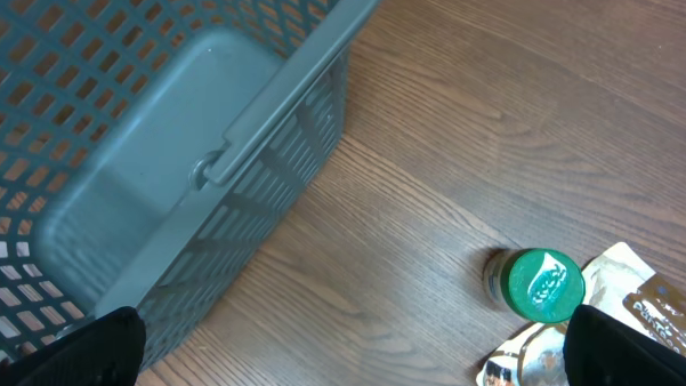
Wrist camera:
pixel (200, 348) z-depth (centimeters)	42.3
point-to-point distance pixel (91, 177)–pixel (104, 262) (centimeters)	10.0
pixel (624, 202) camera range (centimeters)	41.0
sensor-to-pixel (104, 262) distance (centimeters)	41.2
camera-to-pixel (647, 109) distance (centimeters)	42.7
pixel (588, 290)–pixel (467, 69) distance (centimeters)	28.4
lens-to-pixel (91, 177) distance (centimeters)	42.9
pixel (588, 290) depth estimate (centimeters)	38.3
